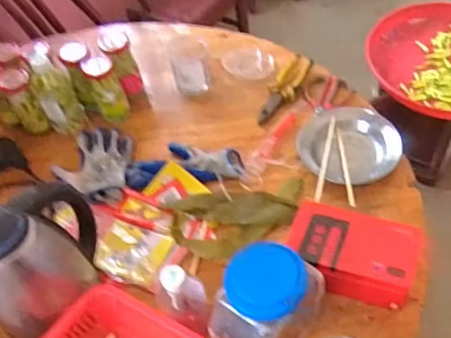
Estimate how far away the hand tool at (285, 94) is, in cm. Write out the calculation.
Edges: (305, 56), (261, 125)
True size parallel to the image plane ≈ 17.0 cm
Size in pixels = √((305 - 261)² + (125 - 56)²) = 82 px
Focal length ≈ 520 px
Distance = focal length × true size / size in pixels = 520 × 17.0 / 82 = 107.8 cm
